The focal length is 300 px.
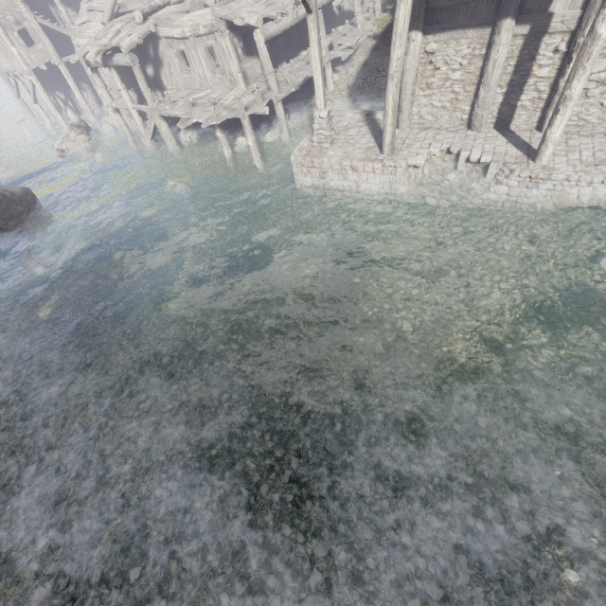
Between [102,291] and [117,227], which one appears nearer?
[102,291]

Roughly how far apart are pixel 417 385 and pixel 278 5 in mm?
16977

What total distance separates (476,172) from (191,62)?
15.4 metres

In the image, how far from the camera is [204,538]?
18.9 ft

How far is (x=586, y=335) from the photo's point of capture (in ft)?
23.0

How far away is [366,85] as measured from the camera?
1667 centimetres

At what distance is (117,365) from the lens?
29.2ft

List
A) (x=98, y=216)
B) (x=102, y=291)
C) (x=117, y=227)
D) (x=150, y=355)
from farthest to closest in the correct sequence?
(x=98, y=216) → (x=117, y=227) → (x=102, y=291) → (x=150, y=355)

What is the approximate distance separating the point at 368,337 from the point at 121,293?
9.15 meters

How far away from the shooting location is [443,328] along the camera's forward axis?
782 centimetres

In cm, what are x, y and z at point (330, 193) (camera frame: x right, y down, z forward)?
(116, -453, 1255)

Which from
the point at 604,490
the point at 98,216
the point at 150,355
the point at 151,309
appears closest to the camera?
the point at 604,490

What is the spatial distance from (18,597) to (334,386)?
698cm

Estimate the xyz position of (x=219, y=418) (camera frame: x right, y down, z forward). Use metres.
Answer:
(-2.03, 2.78, 7.33)

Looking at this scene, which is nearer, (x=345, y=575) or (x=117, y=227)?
(x=345, y=575)

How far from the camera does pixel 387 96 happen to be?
9.56 metres

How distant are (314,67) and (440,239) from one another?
715 centimetres

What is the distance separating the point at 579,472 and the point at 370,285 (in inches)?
234

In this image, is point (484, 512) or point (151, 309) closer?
point (484, 512)

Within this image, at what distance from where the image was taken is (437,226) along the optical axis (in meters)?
10.2

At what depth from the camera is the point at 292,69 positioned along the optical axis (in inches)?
582

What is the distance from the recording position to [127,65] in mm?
15539

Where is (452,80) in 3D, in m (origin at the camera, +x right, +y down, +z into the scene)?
(5.12, -7.62, 10.40)
